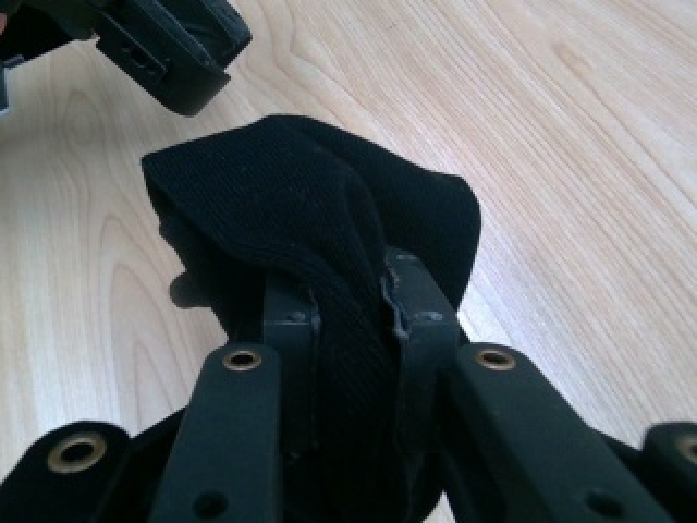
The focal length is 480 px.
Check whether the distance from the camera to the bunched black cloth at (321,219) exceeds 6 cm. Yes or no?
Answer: yes
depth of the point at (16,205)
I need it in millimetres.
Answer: about 221 mm
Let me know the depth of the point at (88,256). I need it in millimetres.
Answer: about 203 mm
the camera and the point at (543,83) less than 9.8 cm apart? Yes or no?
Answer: no
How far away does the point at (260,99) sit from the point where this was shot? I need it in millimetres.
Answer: about 235 mm
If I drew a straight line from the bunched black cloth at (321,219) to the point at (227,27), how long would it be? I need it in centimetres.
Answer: about 14 cm
